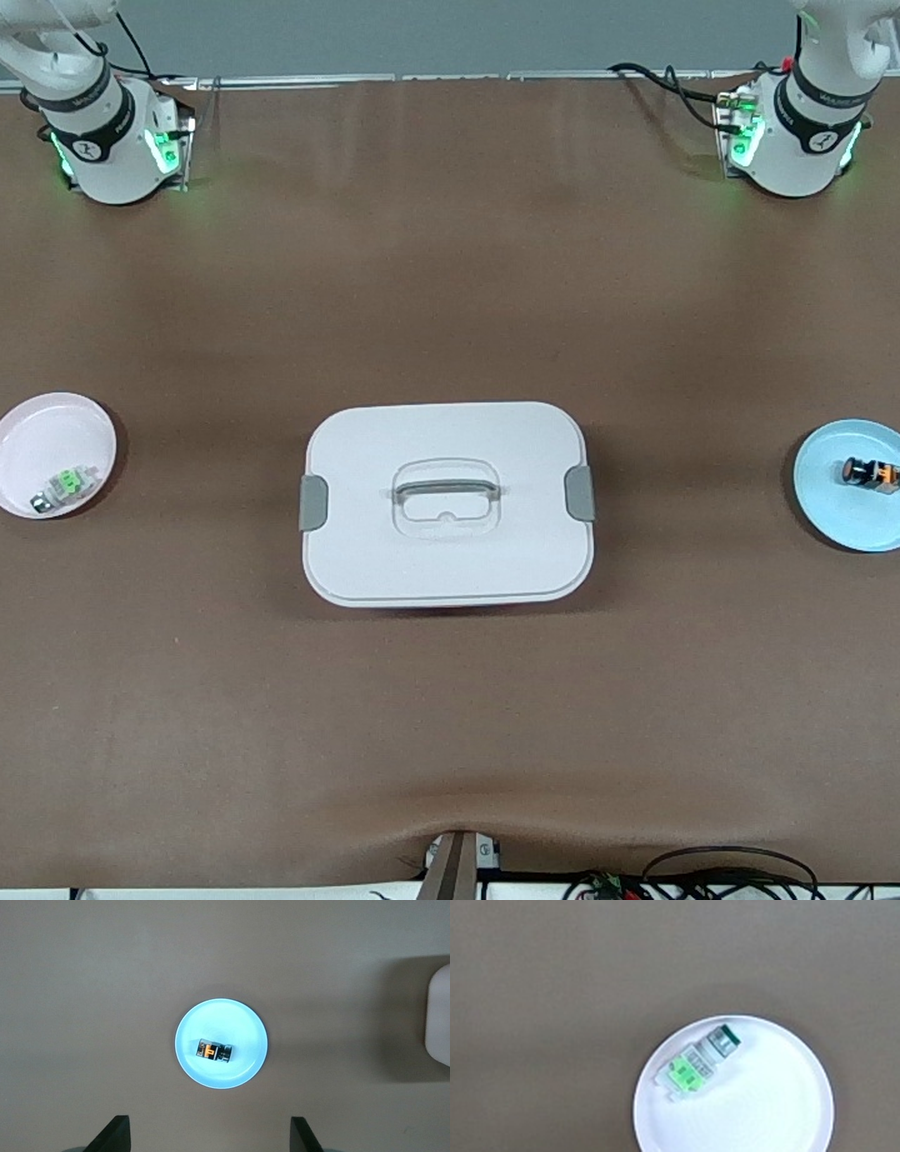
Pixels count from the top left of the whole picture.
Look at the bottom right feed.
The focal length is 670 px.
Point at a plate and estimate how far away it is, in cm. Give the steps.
Position in the image: (753, 1149)
Edge pixels: (633, 1113), (833, 1113)
Size in pixels = 833 - 633 = 200 px
True size ≈ 18.6 cm
Depth = focal length * true size / size in pixels = 670 * 18.6 / 200 = 62.3 cm
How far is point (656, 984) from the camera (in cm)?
62.4
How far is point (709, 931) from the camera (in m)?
0.614
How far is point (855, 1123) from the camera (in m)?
0.629
